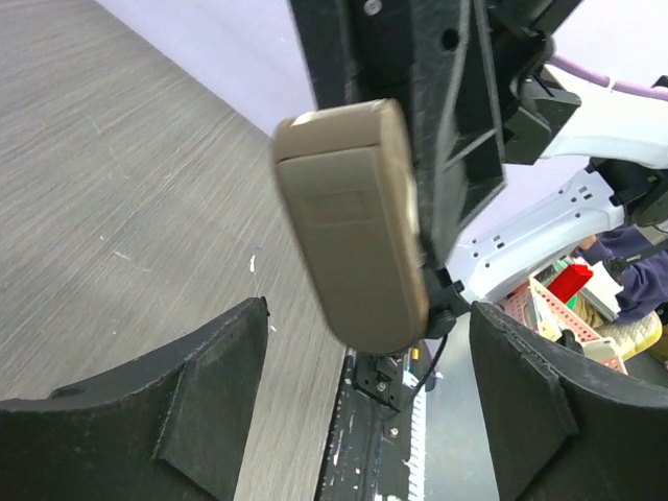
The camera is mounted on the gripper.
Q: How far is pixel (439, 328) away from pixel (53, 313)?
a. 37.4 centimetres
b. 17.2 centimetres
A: a
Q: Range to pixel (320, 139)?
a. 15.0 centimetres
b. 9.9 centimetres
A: b
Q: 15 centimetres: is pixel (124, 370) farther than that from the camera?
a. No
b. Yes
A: a
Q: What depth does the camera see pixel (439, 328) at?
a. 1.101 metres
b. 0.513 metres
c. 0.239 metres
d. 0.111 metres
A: b
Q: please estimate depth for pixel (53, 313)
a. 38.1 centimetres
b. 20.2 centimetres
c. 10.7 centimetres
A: a
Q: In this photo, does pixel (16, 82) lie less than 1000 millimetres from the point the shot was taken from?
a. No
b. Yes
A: b
